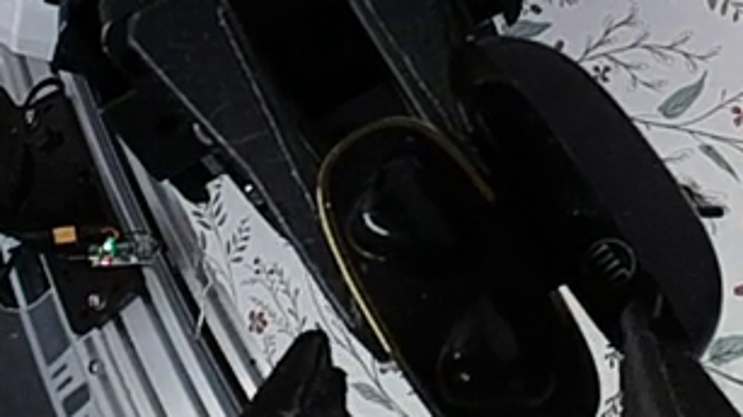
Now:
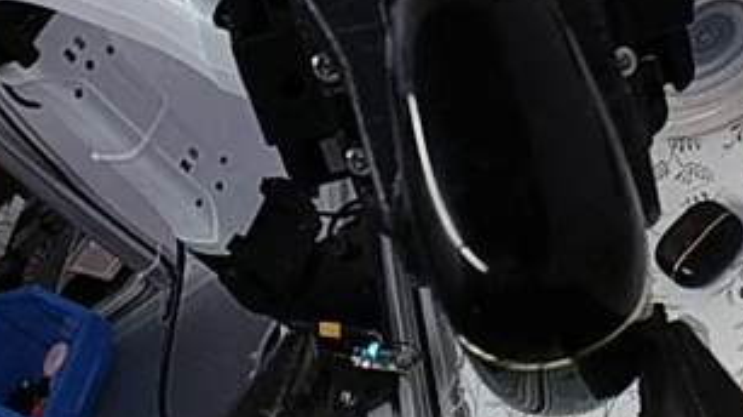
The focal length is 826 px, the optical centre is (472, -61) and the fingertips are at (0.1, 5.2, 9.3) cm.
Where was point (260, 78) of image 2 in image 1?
[131, 126]
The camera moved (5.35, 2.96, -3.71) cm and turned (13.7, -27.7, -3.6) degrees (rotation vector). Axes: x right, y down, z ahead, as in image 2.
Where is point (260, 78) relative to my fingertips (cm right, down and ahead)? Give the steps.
Same point in image 1: (131, 126)
Lens distortion: noticeable, but triangulation still works here
With the camera's turn undone = (131, 126) rotated by (-13.7, 27.7, 3.6) degrees = (523, 318)
Disparity in x = 523 − 260 = 263 px
Pixels from centre = 523 − 472 = 51 px
Depth = (focal length × move right − pixels from centre × move ahead) / disparity = (826 × 5.35 − 51 × (-3.71)) / 263 = (4419.1 − (-189.21)) / 263 = 4608.31 / 263 = 17.5 cm
Right of the camera ≈ -4.7 cm
Down from the camera ≈ 3.0 cm
From the fingertips = (right, down, depth) − fingertips = (-4.7, 3.0, 17.5) − (0.1, 5.2, 9.3) = (-4.8, -2.2, 8.2) cm
Would the fingertips close on that exact spot? no
